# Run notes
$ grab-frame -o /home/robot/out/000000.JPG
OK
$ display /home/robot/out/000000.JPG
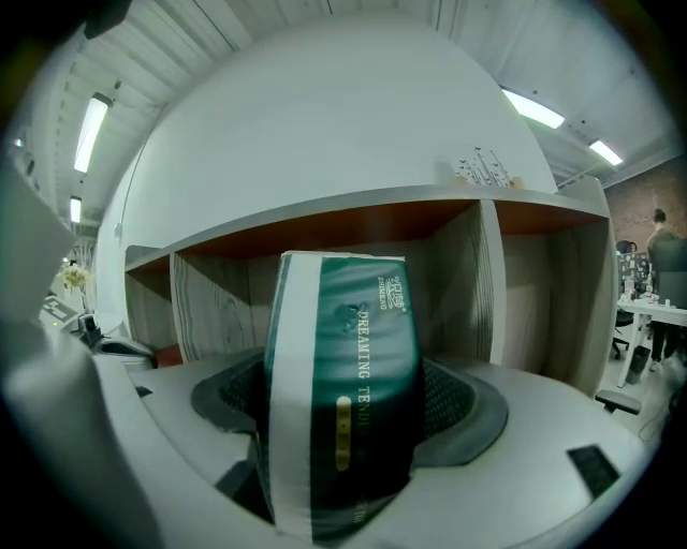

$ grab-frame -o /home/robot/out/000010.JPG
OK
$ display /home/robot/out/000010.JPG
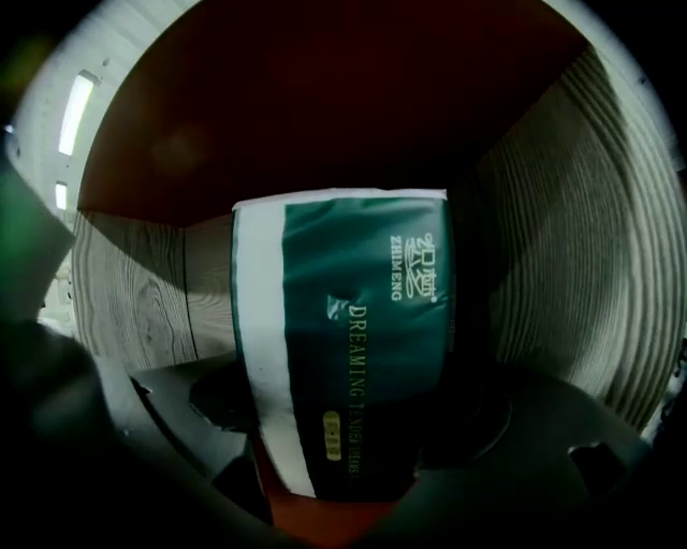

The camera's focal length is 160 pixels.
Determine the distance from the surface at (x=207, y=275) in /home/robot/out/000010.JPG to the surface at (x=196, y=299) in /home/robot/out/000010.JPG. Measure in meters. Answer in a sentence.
The distance from the surface at (x=207, y=275) in /home/robot/out/000010.JPG to the surface at (x=196, y=299) in /home/robot/out/000010.JPG is 0.037 metres.
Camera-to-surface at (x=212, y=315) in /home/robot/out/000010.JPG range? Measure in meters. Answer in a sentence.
From where the picture was taken, the surface at (x=212, y=315) in /home/robot/out/000010.JPG is about 0.146 metres away.
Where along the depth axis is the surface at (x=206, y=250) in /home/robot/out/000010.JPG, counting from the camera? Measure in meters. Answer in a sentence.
Looking through the camera, the surface at (x=206, y=250) in /home/robot/out/000010.JPG is about 0.145 metres away.
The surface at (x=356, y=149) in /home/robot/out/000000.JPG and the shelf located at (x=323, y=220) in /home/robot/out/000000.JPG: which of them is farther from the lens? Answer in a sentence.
Between the surface at (x=356, y=149) in /home/robot/out/000000.JPG and the shelf located at (x=323, y=220) in /home/robot/out/000000.JPG, the greater distance from the camera belongs to the surface at (x=356, y=149) in /home/robot/out/000000.JPG.
